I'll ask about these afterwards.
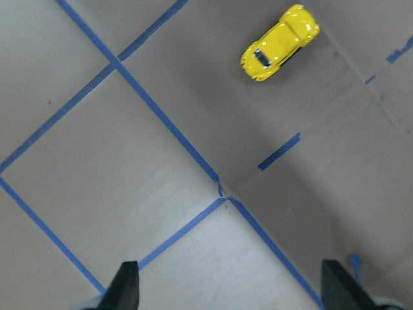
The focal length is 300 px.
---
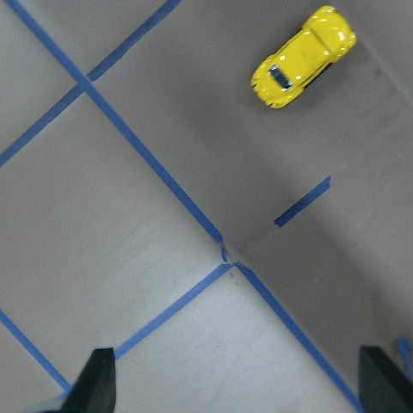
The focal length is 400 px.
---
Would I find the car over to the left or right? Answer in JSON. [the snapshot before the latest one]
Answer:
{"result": "right"}
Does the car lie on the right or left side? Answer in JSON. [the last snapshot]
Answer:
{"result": "right"}
